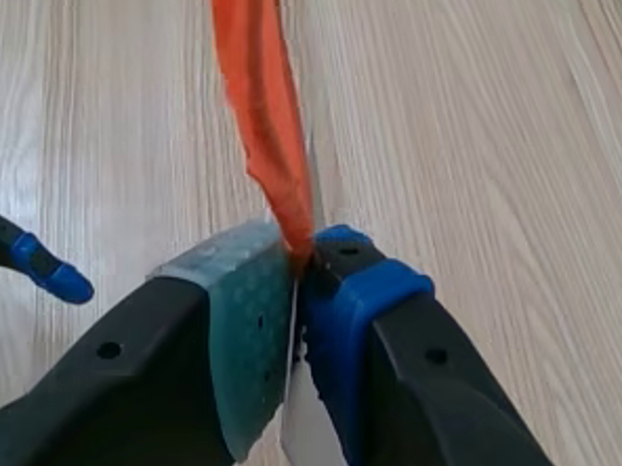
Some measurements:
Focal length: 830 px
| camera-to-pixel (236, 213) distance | 450 millimeters |
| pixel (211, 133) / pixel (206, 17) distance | 95 millimeters |
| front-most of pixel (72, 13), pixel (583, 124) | pixel (583, 124) |
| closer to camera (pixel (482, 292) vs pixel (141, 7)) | pixel (482, 292) |
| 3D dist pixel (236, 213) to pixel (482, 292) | 139 millimeters |
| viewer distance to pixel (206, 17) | 534 millimeters |
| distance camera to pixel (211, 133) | 483 millimeters |
